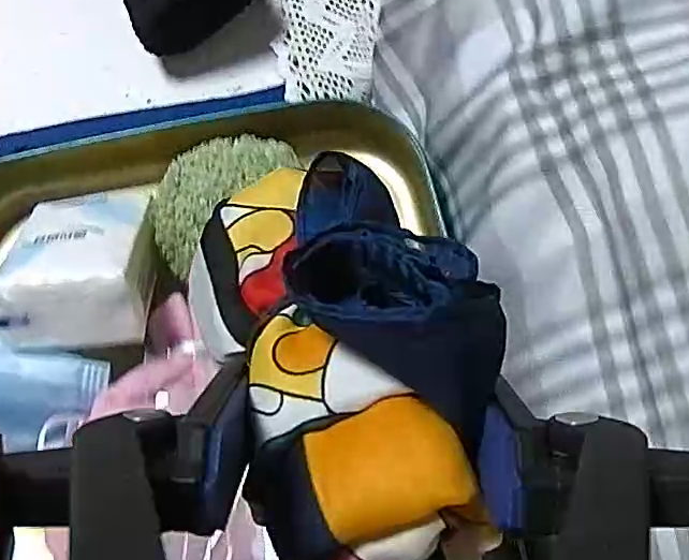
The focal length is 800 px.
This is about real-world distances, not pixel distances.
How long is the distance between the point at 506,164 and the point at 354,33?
0.390 feet

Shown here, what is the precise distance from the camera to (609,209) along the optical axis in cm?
24.0

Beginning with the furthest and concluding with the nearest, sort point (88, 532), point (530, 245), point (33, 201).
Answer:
point (33, 201) → point (530, 245) → point (88, 532)

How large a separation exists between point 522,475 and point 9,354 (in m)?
0.20

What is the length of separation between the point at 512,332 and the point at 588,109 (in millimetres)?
77

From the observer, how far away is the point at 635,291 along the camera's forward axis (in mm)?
229

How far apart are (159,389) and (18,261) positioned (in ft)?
0.21

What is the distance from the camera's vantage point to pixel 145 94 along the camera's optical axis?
0.36 metres

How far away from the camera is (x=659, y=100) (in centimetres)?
24.0

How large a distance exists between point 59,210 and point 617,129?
0.20m

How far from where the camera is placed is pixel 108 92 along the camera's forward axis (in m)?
0.36

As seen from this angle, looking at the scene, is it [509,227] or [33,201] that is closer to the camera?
[509,227]

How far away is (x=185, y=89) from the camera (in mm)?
357

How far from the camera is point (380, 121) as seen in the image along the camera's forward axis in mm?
295

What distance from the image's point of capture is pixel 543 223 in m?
0.25

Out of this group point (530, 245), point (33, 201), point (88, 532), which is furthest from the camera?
point (33, 201)

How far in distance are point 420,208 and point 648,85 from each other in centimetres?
9.7

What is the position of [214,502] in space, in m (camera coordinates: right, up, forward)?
(-0.017, -0.030, 0.103)

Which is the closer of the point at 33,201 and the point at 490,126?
the point at 490,126

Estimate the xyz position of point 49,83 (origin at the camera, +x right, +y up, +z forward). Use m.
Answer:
(-0.146, 0.094, 0.368)

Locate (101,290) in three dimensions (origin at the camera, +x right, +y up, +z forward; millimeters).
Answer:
(-77, -4, 246)

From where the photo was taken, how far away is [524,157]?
25.9 centimetres

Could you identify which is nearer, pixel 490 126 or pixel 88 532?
pixel 88 532
